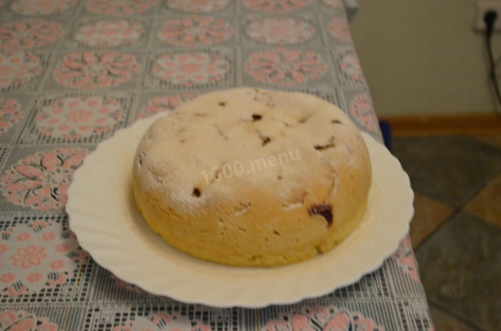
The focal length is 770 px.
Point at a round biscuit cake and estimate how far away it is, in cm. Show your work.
Pixel: (253, 177)
Opposite edges: (133, 177), (370, 177)
Size in the image = 370 - 133 = 237 px
True size: about 22.0 cm
Depth = focal length * true size / size in the image = 770 * 22.0 / 237 = 71.5 cm
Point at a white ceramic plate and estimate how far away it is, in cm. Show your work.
Pixel: (214, 281)
Opposite edges: (70, 224), (394, 248)
Size in the image = sqrt((394 - 70)^2 + (248 - 224)^2) = 325 px
True size: about 30.0 cm
Depth = focal length * true size / size in the image = 770 * 30.0 / 325 = 71.1 cm
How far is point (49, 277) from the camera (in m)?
0.74
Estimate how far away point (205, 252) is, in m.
0.71
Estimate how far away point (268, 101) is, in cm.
81.2
